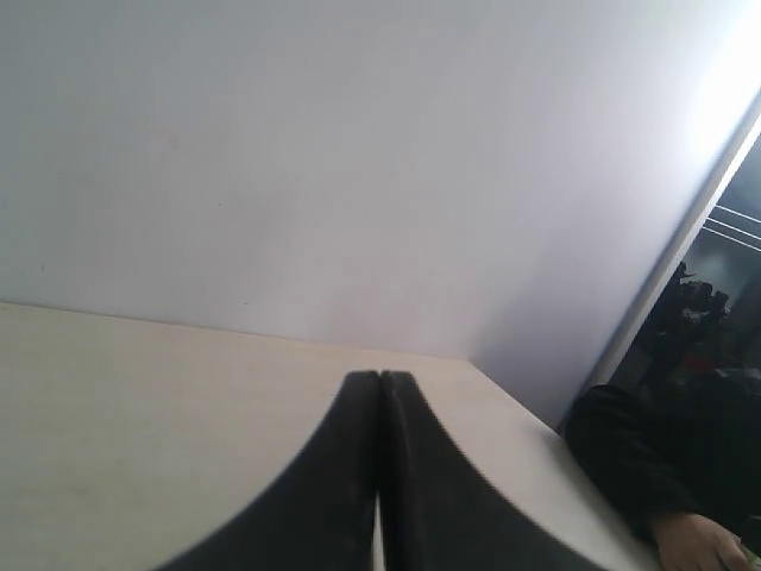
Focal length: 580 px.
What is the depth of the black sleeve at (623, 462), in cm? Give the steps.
True size ~ 9.6 cm
Edges: (593, 480), (653, 446)
Size in pixels = sqrt((653 - 593)**2 + (480 - 446)**2) = 69 px
Depth = focal length * true size / size in pixels = 580 * 9.6 / 69 = 80.7 cm
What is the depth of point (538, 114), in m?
0.925
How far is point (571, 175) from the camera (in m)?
1.033
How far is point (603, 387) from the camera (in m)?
0.936
